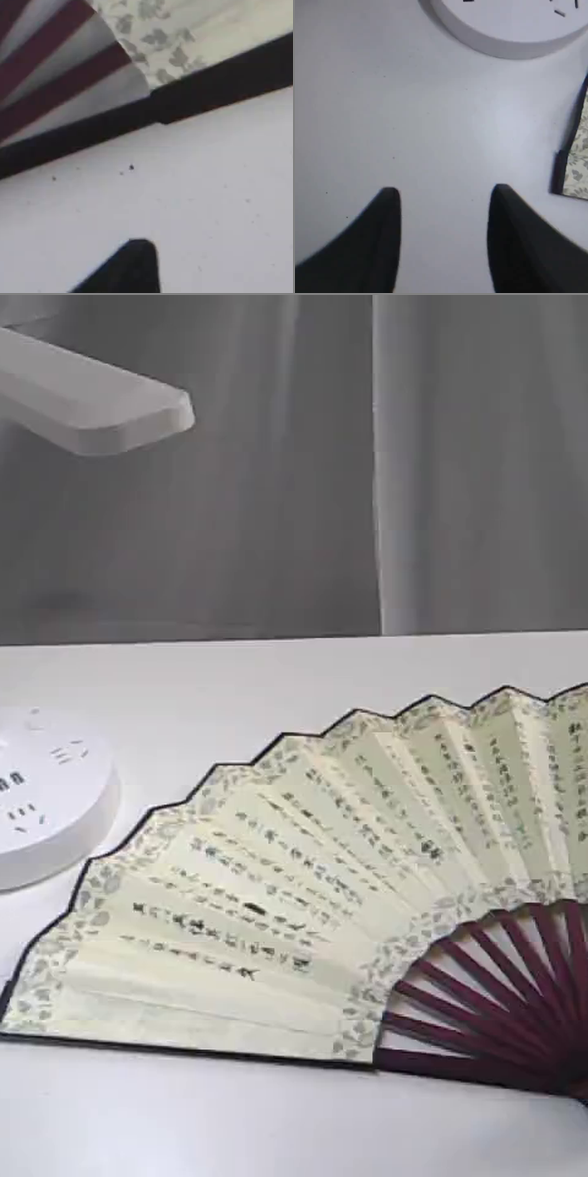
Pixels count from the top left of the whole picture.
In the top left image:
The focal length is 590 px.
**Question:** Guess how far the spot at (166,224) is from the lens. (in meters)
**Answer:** I'd estimate 0.233 m.

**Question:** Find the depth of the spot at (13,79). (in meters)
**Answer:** Roughly 0.217 m.

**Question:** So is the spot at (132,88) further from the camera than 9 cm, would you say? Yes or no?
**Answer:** Yes.

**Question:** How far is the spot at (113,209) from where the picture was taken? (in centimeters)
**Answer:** Maybe 23.5 cm.

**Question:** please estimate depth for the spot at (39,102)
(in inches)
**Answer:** It's about 8.5 in away.

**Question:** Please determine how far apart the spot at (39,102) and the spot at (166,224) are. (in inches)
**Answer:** Best guess: 2.6 in.

